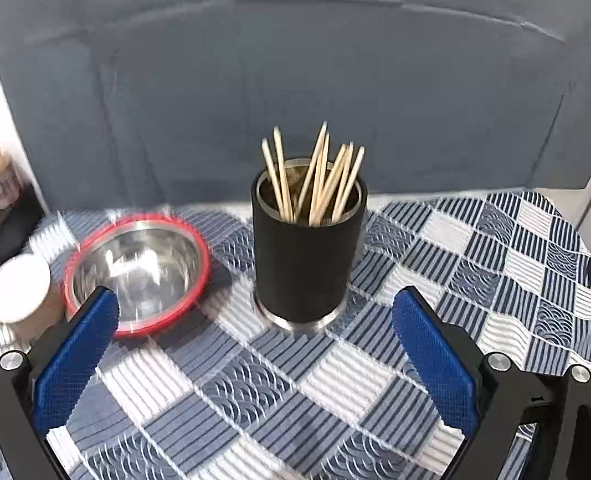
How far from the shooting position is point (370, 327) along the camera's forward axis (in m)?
0.391

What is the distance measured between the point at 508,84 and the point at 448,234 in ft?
0.858

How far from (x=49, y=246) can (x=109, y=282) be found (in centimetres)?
17.6

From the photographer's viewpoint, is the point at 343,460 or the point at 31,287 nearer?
the point at 343,460

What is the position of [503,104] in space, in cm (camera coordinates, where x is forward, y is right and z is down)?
(45.0, 34.8, -20.2)

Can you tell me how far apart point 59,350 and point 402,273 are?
0.434 metres

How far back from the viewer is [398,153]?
498 mm

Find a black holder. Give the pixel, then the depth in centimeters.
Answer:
(306, 259), 30.6 centimeters

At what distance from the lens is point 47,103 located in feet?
1.212

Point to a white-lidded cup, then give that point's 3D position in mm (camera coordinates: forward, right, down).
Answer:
[20, 290], at (307, -323, 74)

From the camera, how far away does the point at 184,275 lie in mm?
392

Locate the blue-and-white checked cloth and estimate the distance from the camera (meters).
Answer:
(371, 381), 0.341 meters

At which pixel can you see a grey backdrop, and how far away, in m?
(311, 44), 0.368 m

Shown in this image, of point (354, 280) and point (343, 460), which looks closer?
point (343, 460)

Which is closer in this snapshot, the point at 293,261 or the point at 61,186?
the point at 293,261

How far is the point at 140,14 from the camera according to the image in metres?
0.311

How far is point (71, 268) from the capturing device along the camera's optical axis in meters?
0.355

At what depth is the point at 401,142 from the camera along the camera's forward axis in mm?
485

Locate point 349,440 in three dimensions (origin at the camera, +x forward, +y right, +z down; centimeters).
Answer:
(29.3, 5.9, 19.9)

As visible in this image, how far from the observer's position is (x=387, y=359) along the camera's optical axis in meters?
0.360

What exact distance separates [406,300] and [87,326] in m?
0.101
